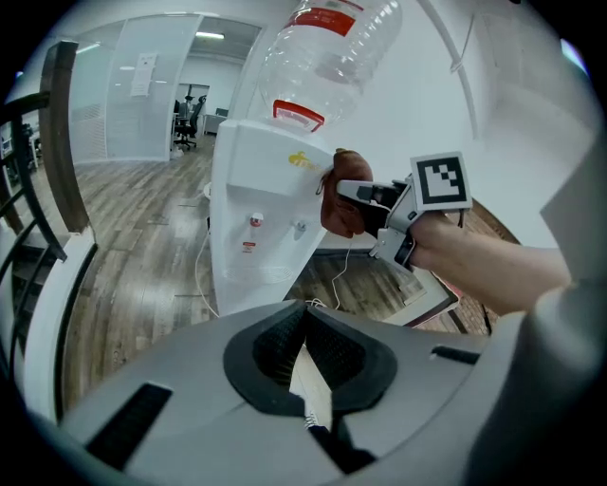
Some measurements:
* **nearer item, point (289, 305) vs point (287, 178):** point (289, 305)
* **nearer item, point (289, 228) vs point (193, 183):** point (289, 228)
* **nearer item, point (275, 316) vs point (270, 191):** point (275, 316)
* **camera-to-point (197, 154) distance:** 2.178 meters
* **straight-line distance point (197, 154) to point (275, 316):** 3.335 meters
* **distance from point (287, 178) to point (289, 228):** 0.127 meters
